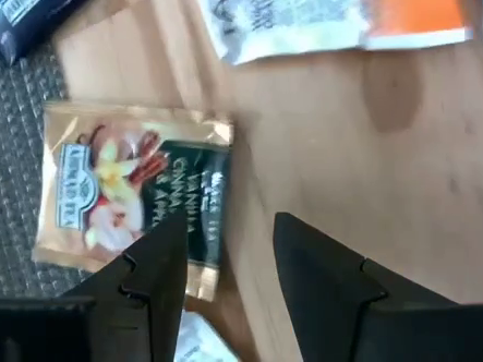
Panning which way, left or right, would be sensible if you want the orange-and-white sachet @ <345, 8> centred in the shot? Right.
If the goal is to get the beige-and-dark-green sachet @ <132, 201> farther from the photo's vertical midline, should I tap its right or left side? Right.
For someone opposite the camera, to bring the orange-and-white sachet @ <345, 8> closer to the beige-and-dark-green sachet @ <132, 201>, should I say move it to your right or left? Right.
